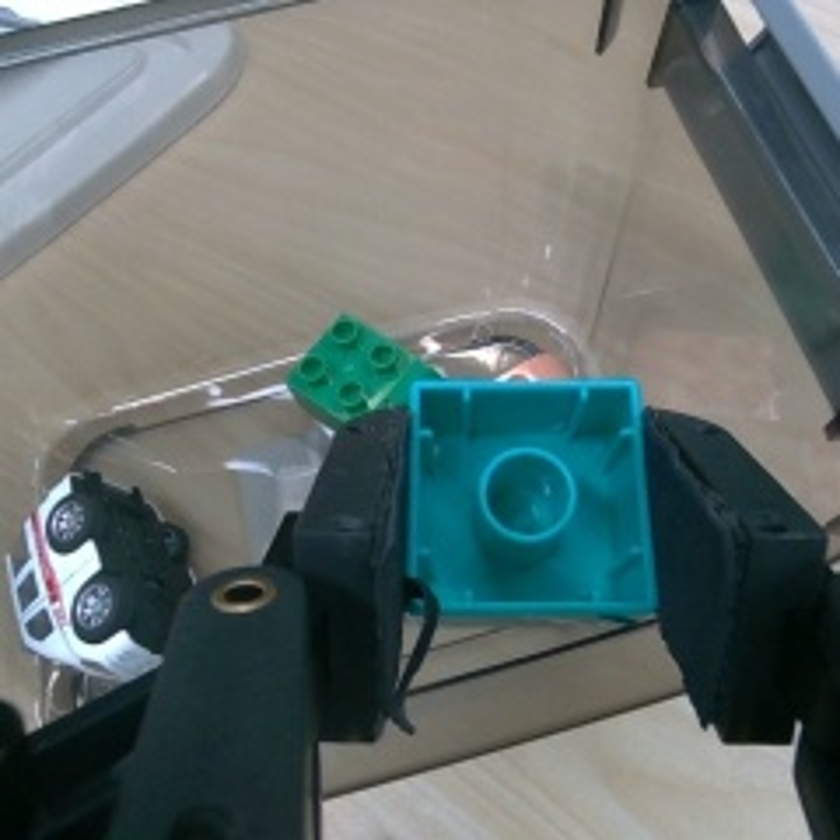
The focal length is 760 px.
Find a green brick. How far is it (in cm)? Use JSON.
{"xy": [355, 369], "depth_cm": 24.8}
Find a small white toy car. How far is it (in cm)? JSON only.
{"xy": [92, 572], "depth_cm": 19.8}
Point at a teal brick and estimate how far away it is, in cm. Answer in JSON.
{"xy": [530, 498], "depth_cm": 10.4}
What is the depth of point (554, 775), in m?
0.21
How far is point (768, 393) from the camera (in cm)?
15.9
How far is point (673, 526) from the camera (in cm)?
8.8
